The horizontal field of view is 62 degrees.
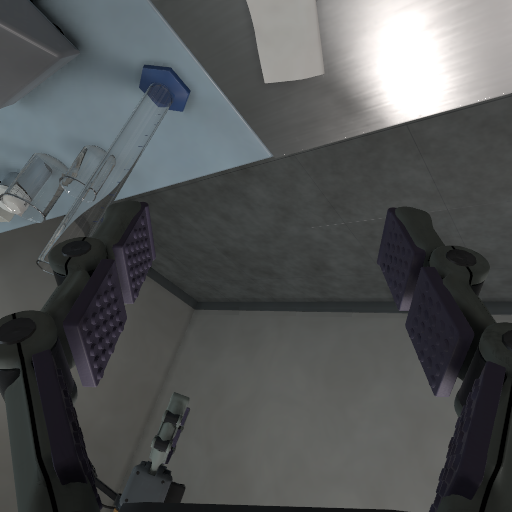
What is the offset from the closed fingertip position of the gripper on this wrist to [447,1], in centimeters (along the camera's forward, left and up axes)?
(18.6, -14.3, 19.3)

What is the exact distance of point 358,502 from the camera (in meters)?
2.191

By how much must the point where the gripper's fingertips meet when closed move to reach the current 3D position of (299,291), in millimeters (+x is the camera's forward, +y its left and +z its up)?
(2899, -307, -255)

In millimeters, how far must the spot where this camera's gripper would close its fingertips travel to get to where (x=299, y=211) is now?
2093

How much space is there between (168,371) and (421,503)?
2222 mm

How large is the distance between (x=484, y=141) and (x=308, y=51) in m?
1.357

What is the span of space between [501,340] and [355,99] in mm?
384

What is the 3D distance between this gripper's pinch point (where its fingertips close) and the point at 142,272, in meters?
0.042

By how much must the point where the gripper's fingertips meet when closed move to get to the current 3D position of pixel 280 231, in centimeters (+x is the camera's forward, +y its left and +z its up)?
(229.3, -13.6, 13.8)

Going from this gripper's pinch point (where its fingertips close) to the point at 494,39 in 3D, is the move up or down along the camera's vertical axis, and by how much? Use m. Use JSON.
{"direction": "up", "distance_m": 0.170}

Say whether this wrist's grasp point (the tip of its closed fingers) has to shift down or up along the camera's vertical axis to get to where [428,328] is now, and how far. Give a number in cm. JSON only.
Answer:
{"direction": "down", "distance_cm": 2.0}

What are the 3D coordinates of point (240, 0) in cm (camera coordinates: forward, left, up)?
(37.8, 1.4, 22.7)

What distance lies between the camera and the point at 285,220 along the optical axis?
2.321m

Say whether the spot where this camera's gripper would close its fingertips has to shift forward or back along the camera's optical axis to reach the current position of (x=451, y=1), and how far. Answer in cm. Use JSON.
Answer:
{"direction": "forward", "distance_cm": 18.6}

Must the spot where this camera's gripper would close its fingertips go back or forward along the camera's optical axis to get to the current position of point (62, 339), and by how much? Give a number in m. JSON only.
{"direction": "back", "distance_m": 0.036}

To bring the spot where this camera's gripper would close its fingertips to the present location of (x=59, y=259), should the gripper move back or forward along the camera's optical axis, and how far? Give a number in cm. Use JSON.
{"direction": "back", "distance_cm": 2.7}

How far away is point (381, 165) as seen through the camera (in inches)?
68.93

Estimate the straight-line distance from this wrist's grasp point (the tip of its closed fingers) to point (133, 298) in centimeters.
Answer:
4.5

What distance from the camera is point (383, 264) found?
0.146 meters

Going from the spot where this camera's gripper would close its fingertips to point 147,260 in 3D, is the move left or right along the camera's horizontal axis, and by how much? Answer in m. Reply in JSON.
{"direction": "left", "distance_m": 0.041}
